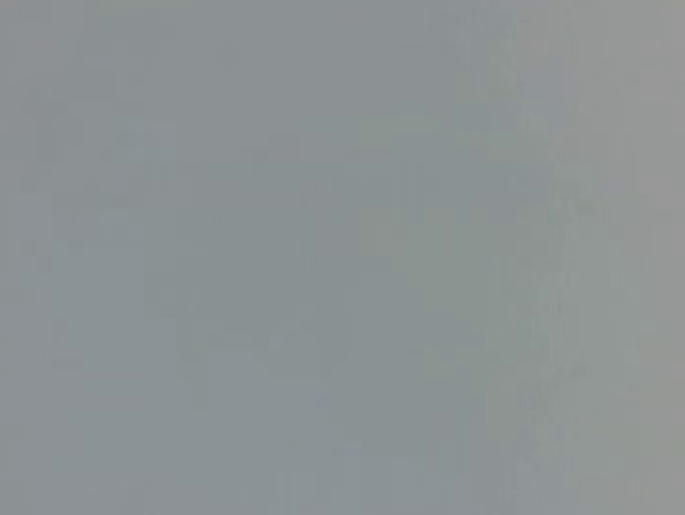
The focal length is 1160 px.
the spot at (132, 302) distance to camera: 42cm
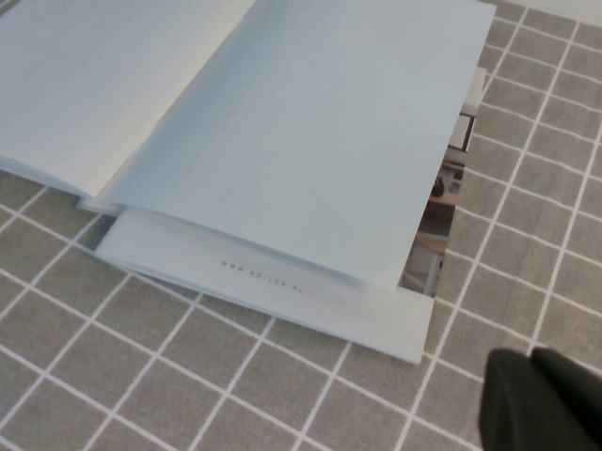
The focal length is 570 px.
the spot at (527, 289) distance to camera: 37cm
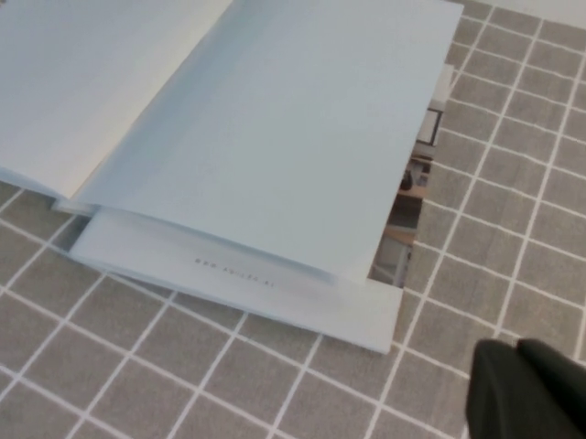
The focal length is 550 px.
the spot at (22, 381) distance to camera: 32cm
